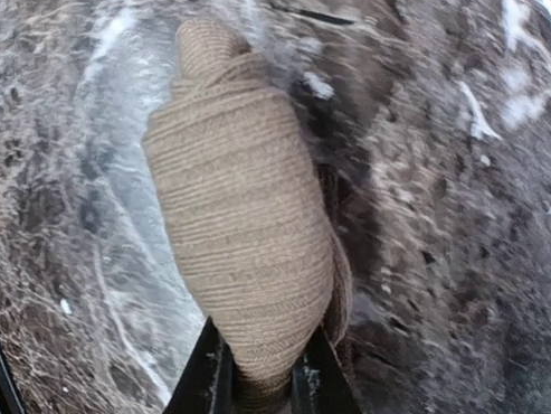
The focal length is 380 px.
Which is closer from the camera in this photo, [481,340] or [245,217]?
[245,217]

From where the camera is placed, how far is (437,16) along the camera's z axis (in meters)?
0.094

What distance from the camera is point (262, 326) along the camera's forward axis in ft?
0.222

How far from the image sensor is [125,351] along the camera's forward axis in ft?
0.360

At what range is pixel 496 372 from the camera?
9.9cm

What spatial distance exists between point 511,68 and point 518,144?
0.022 m

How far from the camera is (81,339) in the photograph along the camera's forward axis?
11.1cm

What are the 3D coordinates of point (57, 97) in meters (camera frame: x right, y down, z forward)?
(-0.070, -0.035, 0.106)

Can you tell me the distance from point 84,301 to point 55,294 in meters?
0.012

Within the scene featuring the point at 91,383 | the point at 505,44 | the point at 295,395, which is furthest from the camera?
the point at 91,383

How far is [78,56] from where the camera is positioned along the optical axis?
10.5cm

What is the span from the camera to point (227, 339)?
69mm

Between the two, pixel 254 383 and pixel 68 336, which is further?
pixel 68 336

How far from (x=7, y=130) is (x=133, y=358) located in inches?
3.53

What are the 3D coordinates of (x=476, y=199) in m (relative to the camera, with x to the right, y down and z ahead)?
(0.056, -0.002, 0.096)

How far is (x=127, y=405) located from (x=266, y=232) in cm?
9.1

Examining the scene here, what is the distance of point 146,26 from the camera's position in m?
0.102

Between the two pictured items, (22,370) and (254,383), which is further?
(22,370)

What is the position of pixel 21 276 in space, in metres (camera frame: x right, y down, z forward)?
(-0.088, 0.025, 0.112)

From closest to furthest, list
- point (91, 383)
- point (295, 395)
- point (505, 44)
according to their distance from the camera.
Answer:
point (295, 395) < point (505, 44) < point (91, 383)

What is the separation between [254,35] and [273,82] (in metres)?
0.015

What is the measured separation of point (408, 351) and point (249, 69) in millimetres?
86

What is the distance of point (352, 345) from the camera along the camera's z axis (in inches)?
4.03
